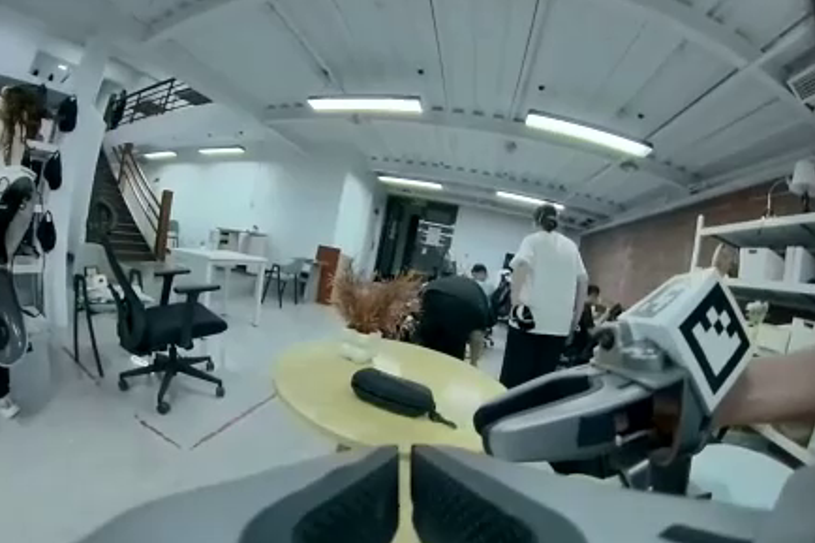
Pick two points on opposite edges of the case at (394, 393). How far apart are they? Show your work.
Real size ≈ 16.5 cm
Endpoints: (351, 379), (434, 407)
Size in the image = √((434 − 351)² + (407 − 379)²) = 88 px
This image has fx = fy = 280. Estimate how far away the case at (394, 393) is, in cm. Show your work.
Depth = focal length × real size / size in the image = 280 × 16.5 / 88 = 52.5 cm
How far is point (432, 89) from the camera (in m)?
2.540
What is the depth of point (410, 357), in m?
0.836
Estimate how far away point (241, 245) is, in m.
4.366
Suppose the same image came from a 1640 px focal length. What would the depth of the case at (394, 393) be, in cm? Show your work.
Depth = focal length × real size / size in the image = 1640 × 16.5 / 88 = 307.5 cm
